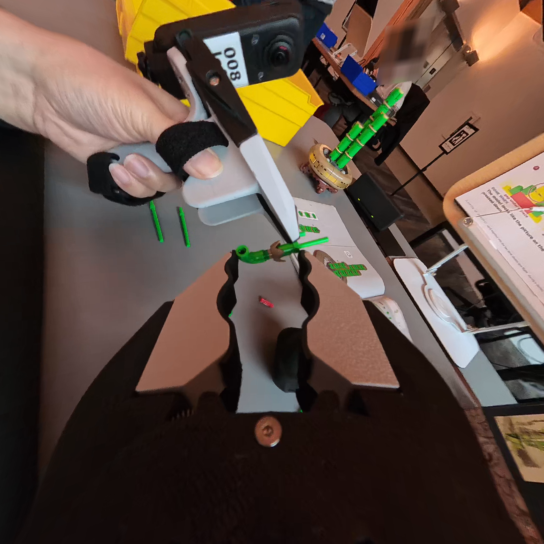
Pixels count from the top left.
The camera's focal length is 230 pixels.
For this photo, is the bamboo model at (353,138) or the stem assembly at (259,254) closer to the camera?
the stem assembly
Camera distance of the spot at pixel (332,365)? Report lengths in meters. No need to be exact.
roughly 0.07 m
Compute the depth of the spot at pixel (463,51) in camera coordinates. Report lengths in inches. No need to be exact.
roughly 195 in
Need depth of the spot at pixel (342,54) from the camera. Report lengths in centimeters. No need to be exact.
roughly 207 cm
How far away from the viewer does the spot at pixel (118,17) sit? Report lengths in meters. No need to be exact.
roughly 0.32 m
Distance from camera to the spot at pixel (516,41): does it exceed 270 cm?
yes
